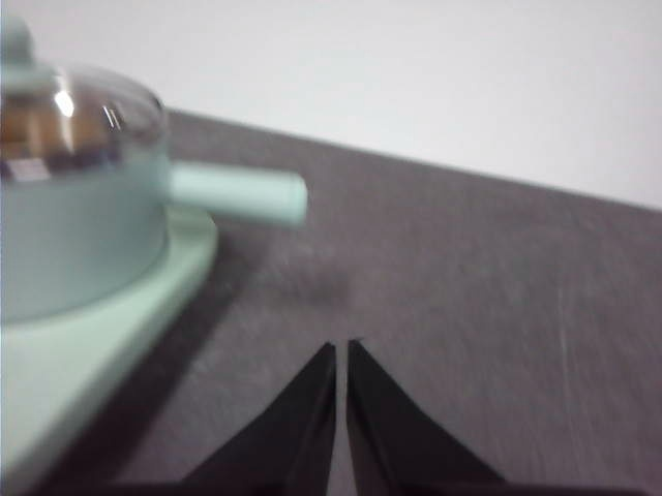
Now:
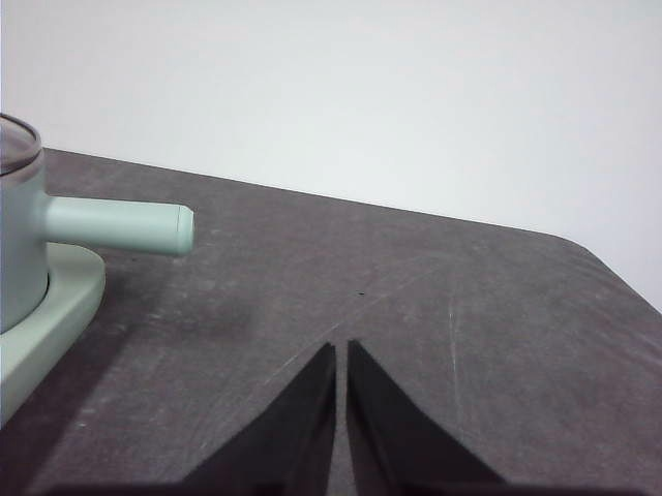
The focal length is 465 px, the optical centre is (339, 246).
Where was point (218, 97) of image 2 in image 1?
[320, 57]
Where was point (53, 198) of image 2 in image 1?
[175, 165]
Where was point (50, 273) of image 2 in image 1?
[167, 233]
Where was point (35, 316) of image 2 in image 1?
[156, 274]
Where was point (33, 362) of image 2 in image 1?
[154, 317]
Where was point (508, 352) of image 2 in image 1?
[625, 344]
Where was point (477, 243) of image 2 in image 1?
[591, 219]
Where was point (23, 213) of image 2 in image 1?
[147, 176]
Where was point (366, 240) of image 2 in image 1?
[466, 210]
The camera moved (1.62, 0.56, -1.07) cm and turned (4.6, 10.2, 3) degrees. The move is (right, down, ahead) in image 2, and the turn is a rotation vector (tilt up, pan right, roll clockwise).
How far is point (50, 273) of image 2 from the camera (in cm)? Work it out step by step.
Same point in image 1: (167, 233)
Lens distortion: small
With the camera's turn undone = (167, 233) rotated by (-4.6, -10.2, -3) degrees = (65, 283)
Disparity in x = 65 - 50 = 15 px
Pixels from centre = 65 - 339 = -274 px
Depth = (focal length * move right - pixels from centre * move ahead) / disparity = (465 * 1.62 - (-274) * (-1.07)) / 15 = (753.3 - 293.18) / 15 = 460.12 / 15 = 30.7 cm
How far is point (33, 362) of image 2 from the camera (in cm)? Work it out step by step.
Same point in image 1: (154, 317)
Lens distortion: small
With the camera's turn undone = (154, 317) rotated by (-4.6, -10.2, -3) degrees = (51, 378)
Disparity in x = 51 - 33 = 18 px
Pixels from centre = 51 - 339 = -288 px
Depth = (focal length * move right - pixels from centre * move ahead) / disparity = (465 * 1.62 - (-288) * (-1.07)) / 18 = (753.3 - 308.16) / 18 = 445.14 / 18 = 24.7 cm
